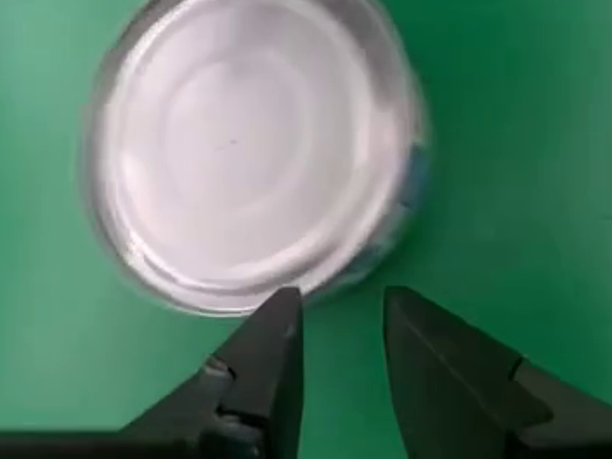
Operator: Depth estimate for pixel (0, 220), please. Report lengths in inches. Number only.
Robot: 7.7
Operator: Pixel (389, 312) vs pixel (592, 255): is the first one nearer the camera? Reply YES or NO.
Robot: YES
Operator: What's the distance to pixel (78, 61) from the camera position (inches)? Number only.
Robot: 7.5
